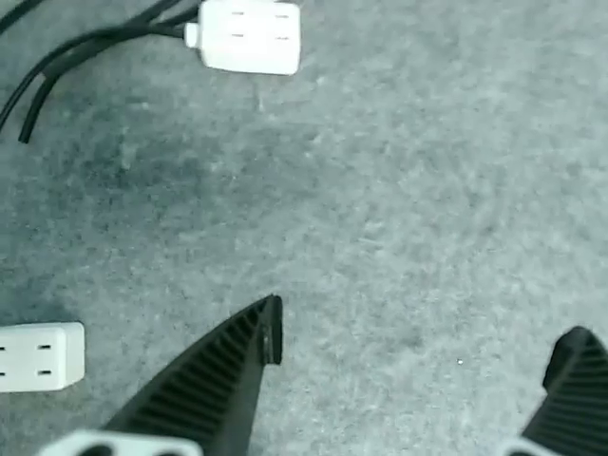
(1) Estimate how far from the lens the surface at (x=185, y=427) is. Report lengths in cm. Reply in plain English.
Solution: The distance between the lens and the surface at (x=185, y=427) is 8.0 cm.
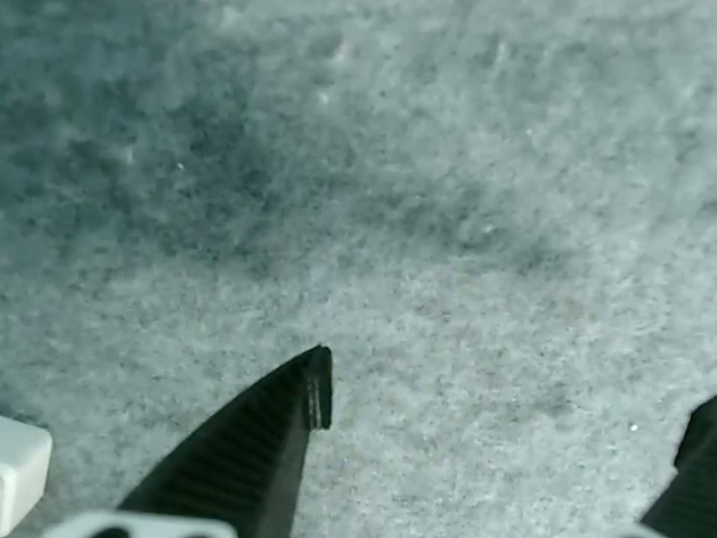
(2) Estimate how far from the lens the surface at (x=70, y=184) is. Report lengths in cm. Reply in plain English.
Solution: The distance between the lens and the surface at (x=70, y=184) is 13.5 cm.
